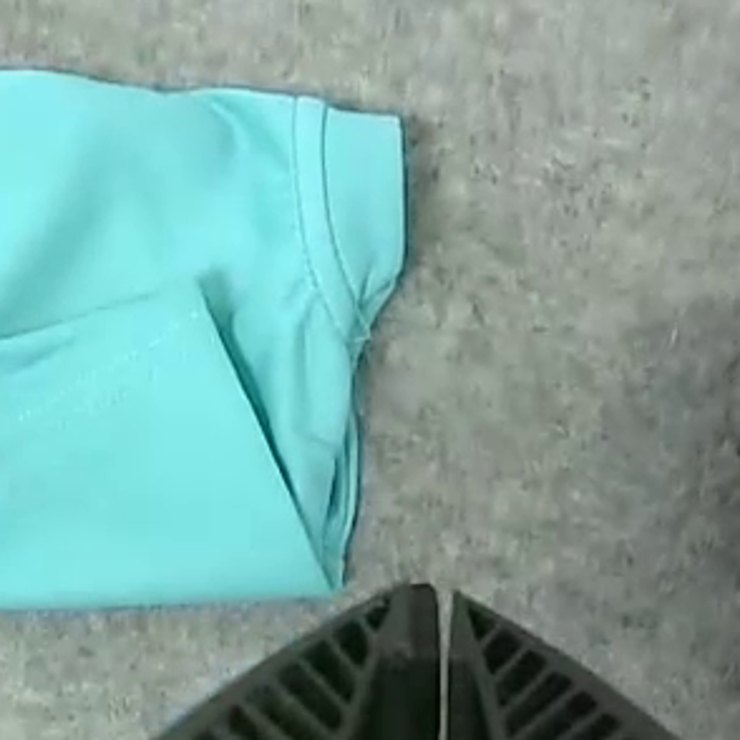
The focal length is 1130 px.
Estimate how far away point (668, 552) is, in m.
0.31
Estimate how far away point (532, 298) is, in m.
0.32
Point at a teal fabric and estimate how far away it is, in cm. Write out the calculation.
Position in the image: (28, 325)
Edges: (45, 74), (45, 605)
Size in pixels = 605 - 74 = 531 px
Actual size: about 13.7 cm
Depth = focal length * actual size / size in pixels = 1130 * 13.7 / 531 = 29.2 cm
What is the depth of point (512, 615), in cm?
30.1
